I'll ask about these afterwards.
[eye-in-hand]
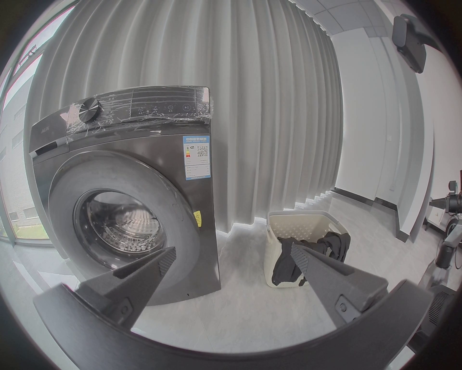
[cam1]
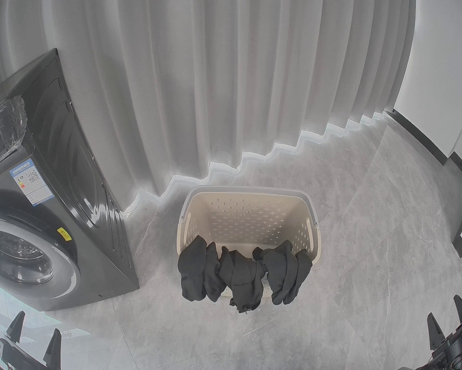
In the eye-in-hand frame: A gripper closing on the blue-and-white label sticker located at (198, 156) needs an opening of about 0.07 metres.
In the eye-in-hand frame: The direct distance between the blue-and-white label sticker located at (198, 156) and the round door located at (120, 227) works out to 0.39 metres.
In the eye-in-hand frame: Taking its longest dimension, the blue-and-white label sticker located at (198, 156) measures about 0.11 metres.
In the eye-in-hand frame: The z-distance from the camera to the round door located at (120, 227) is 0.35 metres.
